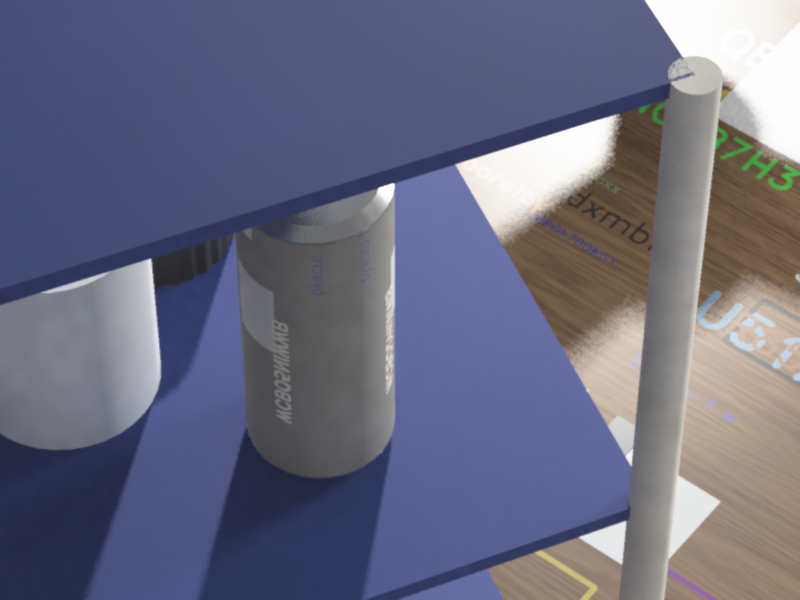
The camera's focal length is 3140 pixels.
I'd like to know which is nearer the camera: pixel 706,578 or the can at pixel 320,335.
=> The can at pixel 320,335.
I'd like to know which is nearer the camera: pixel 194,319 or pixel 779,495.
=> Pixel 194,319.
I'd like to know which is nearer the camera: pixel 279,311 or pixel 648,117.
=> Pixel 279,311.
I'd like to know which is nearer the camera: pixel 207,252 or pixel 34,210.
=> Pixel 34,210.
how far away is the can at pixel 320,335 from pixel 194,319
No need to be exact.
=> 123 millimeters.
How far off is pixel 648,117 from pixel 706,578? No need to be exact.
=> 274 millimeters.
What is the Euclidean distance between pixel 779,495 and pixel 34,210? No need to be exact.
=> 560 millimeters.
